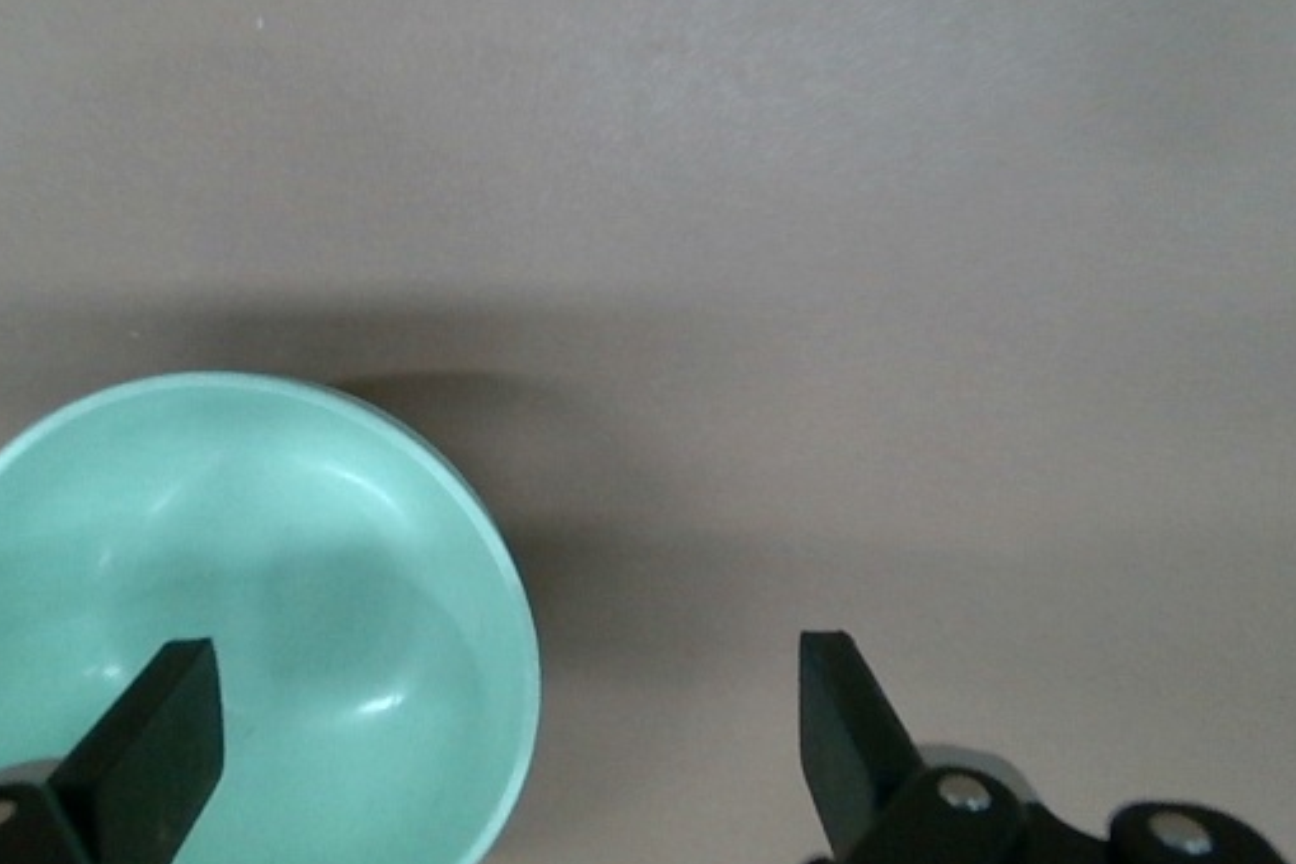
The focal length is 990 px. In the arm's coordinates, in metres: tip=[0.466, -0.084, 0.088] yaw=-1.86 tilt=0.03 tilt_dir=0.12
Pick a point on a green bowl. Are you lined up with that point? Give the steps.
Green bowl: pixel (265, 550)
Going straight down, the gripper lands at: (533, 502)
Error right in the image ≈ -0.065 m
Error up in the image ≈ -0.008 m
Image right, in the arm's axes = (cos(yaw), sin(yaw)) = (cos(-1.86), sin(-1.86)) = (-0.285, -0.958)
Image up, in the arm's axes = (-sin(yaw), cos(yaw)) = (0.958, -0.285)
Move = error right × image right + error up × image up = -0.065 × (-0.285, -0.958) + (-0.008) × (0.958, -0.285) = (0.011, 0.065) m
New position = tip + move = (0.466, -0.084) + (0.011, 0.065) = (0.477, -0.019) m
Length of the move = √(0.011² + 0.065²) = 0.066 m
Lined up (within 0.02 m)? 0.066 ≥ 0.02, so no
